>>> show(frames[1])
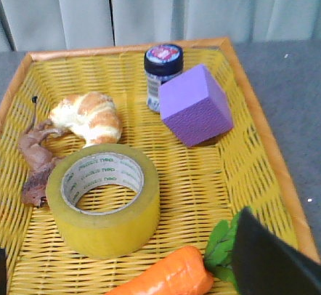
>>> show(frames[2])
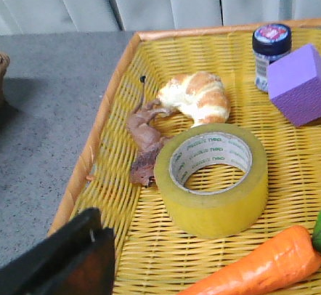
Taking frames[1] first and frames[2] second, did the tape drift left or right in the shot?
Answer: right
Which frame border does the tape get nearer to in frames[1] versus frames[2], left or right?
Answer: left
